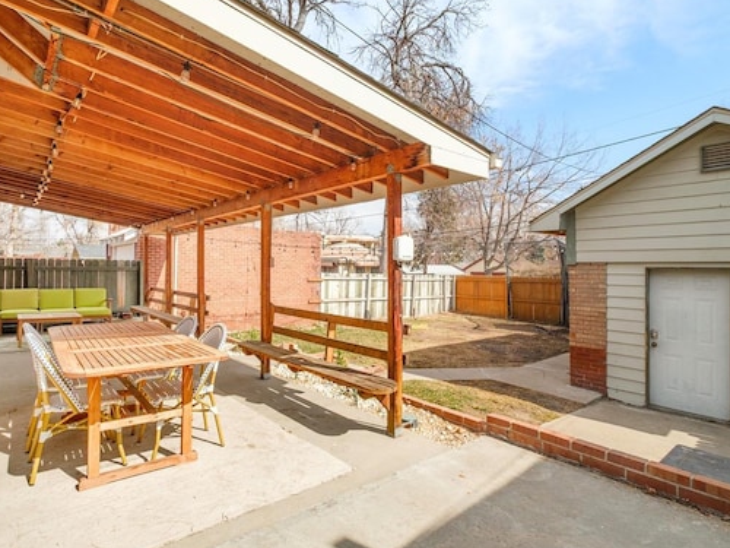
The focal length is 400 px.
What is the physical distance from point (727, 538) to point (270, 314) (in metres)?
4.98

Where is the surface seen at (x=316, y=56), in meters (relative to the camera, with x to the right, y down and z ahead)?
(-0.38, -1.66, 3.00)

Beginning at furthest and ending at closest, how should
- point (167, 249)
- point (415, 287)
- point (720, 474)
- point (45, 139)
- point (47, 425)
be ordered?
point (415, 287)
point (167, 249)
point (45, 139)
point (720, 474)
point (47, 425)

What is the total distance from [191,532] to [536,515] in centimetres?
223

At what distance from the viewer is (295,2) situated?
38.7 feet

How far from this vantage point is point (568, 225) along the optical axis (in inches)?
261

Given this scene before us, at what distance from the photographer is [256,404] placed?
4.73 metres

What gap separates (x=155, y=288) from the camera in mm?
10567

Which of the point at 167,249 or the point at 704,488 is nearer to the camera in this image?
the point at 704,488

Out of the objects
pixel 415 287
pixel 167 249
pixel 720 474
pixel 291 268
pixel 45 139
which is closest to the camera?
pixel 720 474

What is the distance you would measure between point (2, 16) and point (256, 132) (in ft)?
6.79

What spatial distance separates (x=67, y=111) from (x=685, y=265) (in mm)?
7466

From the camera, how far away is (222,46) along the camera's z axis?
2.64 metres

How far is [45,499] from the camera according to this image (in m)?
2.57

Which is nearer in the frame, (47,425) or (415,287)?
(47,425)

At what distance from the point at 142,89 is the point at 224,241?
7.44 meters

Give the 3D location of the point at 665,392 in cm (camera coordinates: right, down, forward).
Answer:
(395, 156, 570)

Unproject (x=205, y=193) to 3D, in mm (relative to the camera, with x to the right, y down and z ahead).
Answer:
(-2812, -1409, 6756)

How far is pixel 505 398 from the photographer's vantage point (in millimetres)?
5703

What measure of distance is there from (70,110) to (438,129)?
3.67m

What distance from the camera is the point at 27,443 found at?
10.7ft

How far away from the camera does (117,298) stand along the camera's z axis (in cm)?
1119

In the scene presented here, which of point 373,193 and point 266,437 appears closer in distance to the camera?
point 266,437
